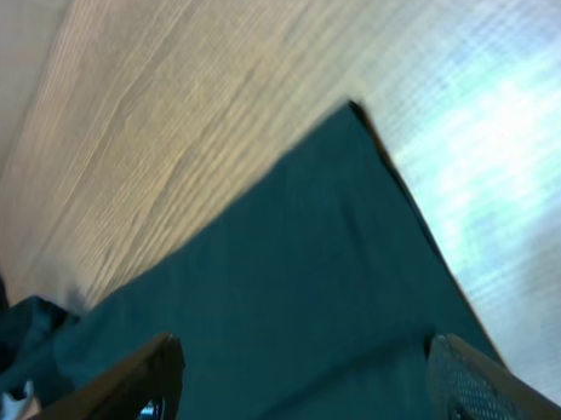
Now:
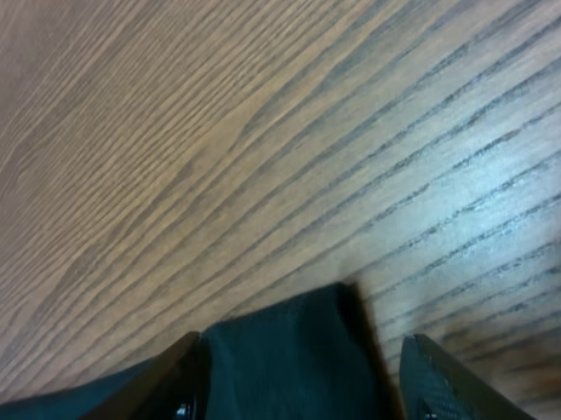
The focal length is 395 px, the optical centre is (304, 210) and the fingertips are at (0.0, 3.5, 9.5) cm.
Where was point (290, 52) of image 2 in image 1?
out of view
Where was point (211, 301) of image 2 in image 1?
[277, 149]
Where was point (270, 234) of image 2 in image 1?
[310, 94]
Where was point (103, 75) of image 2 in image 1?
[183, 32]
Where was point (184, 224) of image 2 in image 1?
[254, 107]
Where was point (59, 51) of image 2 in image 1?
[147, 23]
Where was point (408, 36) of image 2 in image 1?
out of view
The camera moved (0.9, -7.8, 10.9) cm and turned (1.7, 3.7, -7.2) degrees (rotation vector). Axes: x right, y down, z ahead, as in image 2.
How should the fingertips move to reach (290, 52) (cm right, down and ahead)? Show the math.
Same point in image 1: out of view, so can't triangulate
Estimated depth ≈ 15.1 cm
Right of the camera = (x − centre x) × depth / focal length = (290 − 304) × 15.1 / 395 = -0.5 cm
Down from the camera = (y − centre y) × depth / focal length = (52 − 210) × 15.1 / 395 = -6.0 cm
Offset = (right, down, depth) − fingertips = (-0.5, -6.0, 15.1) − (0.0, 3.5, 9.5) = (-0.5, -9.5, 5.6) cm
Between the fingers? no
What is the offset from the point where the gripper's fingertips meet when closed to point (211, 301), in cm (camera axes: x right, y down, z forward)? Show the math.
Same point in image 1: (277, 149)
Lens distortion: small
With the camera's turn undone = (277, 149) rotated by (-1.7, -3.7, 7.2) degrees = (259, 156)
Shift in y = 156 − 301 = -145 px
Pixels from centre = 156 − 210 = -54 px
Depth = (focal length × move down − pixels from centre × move ahead) / shift = (395 × (-7.8) − (-54) × 10.9) / (-145) = (-3081 − (-588.6)) / (-145) = -2492.4 / (-145) = 17.2 cm
Right of the camera = (x − centre x) × depth / focal length = (211 − 304) × 17.2 / 395 = -4.0 cm
Down from the camera = (y − centre y) × depth / focal length = (301 − 210) × 17.2 / 395 = 4.0 cm
Offset = (right, down, depth) − fingertips = (-4.0, 4.0, 17.2) − (0.0, 3.5, 9.5) = (-4.0, 0.5, 7.7) cm
Between the fingers? no
